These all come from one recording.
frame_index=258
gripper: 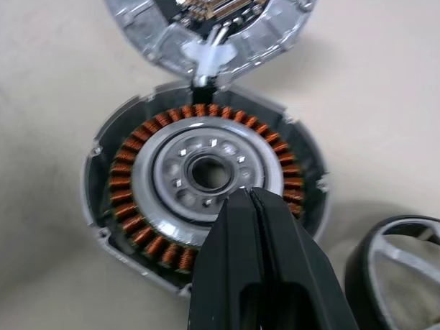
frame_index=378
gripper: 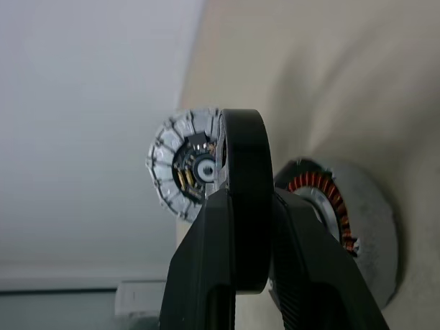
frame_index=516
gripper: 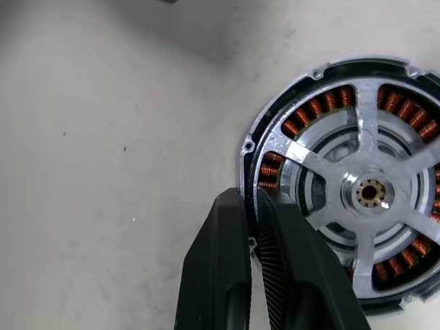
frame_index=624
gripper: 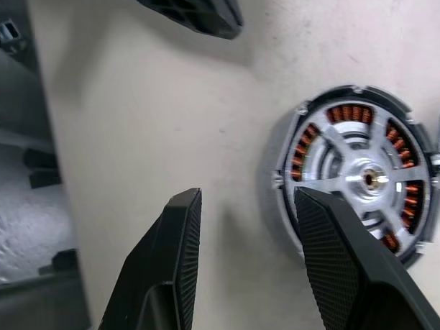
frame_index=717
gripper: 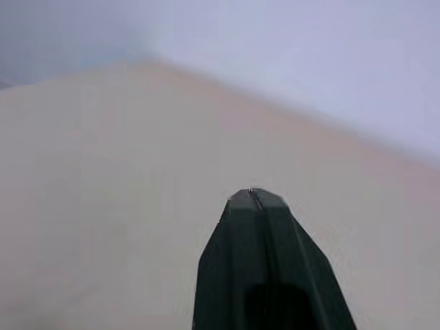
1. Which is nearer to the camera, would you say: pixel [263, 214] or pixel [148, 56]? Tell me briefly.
That's pixel [263, 214].
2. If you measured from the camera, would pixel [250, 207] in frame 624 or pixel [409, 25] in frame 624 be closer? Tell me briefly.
Pretty sure it's pixel [250, 207] in frame 624.
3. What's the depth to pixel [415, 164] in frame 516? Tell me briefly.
Looks like 9.7 centimetres.
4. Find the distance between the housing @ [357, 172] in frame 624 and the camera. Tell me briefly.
I'd estimate 13.6 centimetres.
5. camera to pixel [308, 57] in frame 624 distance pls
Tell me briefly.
Somewhere near 15.9 centimetres.
